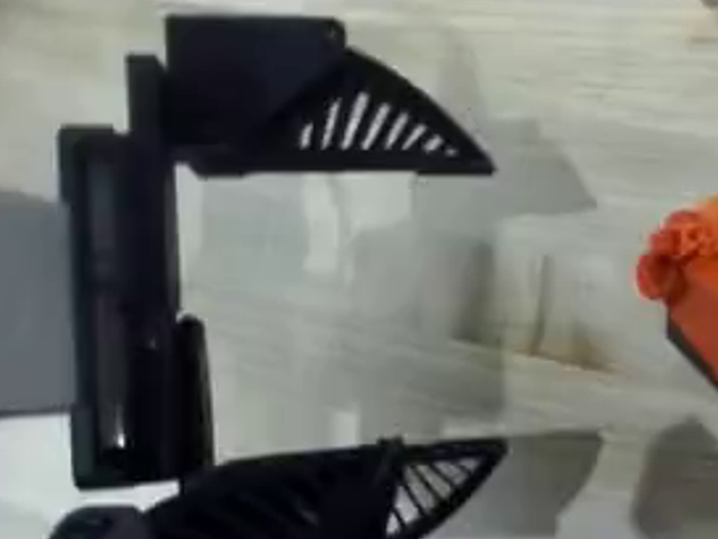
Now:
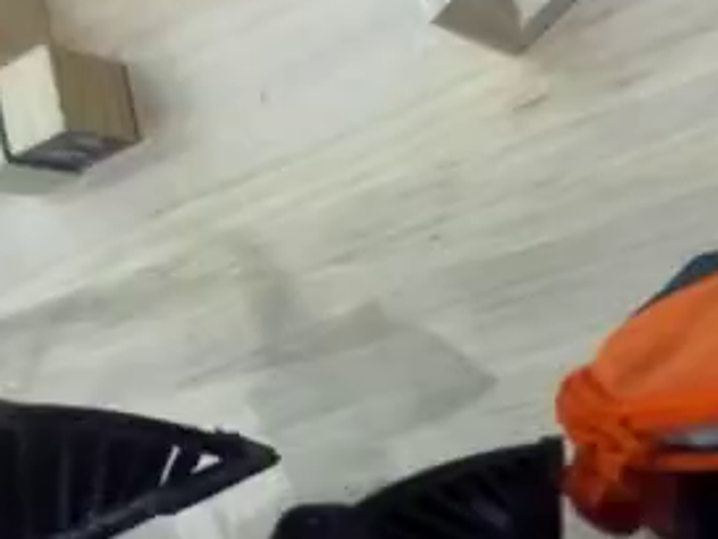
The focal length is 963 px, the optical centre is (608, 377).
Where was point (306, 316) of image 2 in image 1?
[481, 109]
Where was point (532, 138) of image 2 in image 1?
[694, 61]
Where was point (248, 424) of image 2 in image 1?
hidden
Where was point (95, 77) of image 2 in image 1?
out of view
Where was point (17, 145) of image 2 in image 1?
out of view
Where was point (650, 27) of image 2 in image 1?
out of view
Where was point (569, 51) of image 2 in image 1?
out of view
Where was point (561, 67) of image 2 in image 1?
out of view
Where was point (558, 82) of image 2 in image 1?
out of view
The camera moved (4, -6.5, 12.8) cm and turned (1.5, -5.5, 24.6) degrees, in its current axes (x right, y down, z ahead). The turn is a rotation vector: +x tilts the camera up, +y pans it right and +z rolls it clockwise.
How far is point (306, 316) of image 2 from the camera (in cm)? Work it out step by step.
Match in image 1: (481, 109)
Lens distortion: small
Without the rotation = (481, 109) rotated by (-1.5, 5.5, -24.6) degrees = (479, 195)
Shift in x = 479 - 306 = 173 px
Pixels from centre = 479 - 608 = -129 px
Depth = (focal length × move right - pixels from centre × move ahead) / shift = (963 × 4 - (-129) × 12.8) / 173 = (3852 - (-1651.2)) / 173 = 5503.2 / 173 = 31.8 cm
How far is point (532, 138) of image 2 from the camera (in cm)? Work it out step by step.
Match in image 1: (694, 61)
Lens distortion: small
Without the rotation = (694, 61) rotated by (-1.5, 5.5, -24.6) degrees = (650, 60)
Shift in x = 650 - 532 = 118 px
Pixels from centre = 650 - 608 = 42 px
Depth = (focal length × move right - pixels from centre × move ahead) / shift = (963 × 4 - 42 × 12.8) / 118 = (3852 - 537.6) / 118 = 3314.4 / 118 = 28.1 cm
